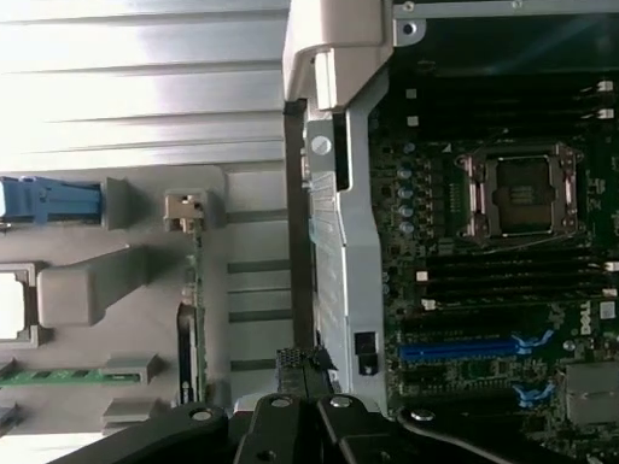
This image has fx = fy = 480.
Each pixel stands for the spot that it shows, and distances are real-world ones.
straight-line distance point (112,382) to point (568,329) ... 35 cm
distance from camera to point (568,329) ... 39 cm
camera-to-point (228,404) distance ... 38 cm
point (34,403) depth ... 36 cm
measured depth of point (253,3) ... 36 cm
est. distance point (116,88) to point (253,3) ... 13 cm
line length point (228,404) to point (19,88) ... 30 cm
